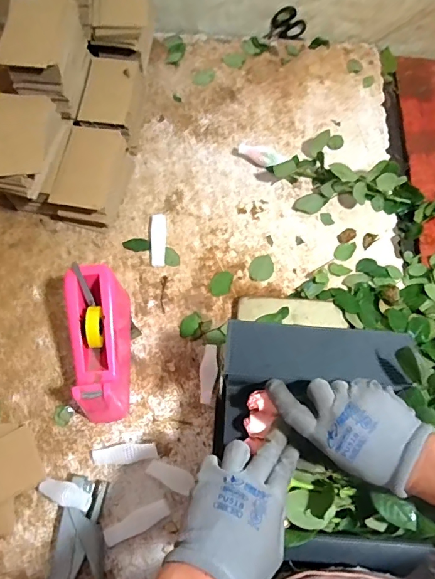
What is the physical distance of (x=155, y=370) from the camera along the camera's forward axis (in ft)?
2.084

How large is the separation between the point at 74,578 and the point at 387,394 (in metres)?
0.435

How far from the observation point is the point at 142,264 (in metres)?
0.703

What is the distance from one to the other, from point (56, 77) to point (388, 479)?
26.99 inches

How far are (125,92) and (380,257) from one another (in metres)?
0.512

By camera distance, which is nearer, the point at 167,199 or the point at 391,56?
the point at 167,199

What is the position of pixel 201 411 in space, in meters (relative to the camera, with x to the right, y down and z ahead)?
(-0.024, 0.178, 0.612)

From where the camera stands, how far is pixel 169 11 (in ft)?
2.836

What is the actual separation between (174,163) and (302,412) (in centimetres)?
52.8

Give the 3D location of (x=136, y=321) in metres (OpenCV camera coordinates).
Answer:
(-0.126, 0.050, 0.664)

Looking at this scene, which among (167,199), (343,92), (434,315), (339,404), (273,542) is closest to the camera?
(273,542)

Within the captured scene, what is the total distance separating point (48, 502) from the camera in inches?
21.76

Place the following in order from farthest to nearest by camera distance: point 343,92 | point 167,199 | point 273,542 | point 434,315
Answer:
1. point 343,92
2. point 167,199
3. point 434,315
4. point 273,542

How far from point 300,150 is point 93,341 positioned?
51.3cm

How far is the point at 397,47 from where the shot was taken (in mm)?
917

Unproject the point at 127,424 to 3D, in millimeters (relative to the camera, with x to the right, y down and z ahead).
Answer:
(-129, 193, 601)

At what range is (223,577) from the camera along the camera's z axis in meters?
0.329

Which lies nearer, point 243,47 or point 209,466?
point 209,466

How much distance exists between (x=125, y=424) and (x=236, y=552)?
299mm

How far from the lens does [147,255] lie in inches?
27.90

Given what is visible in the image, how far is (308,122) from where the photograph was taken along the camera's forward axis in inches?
32.80

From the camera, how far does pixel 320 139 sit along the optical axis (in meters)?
0.783

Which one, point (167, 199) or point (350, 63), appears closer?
point (167, 199)
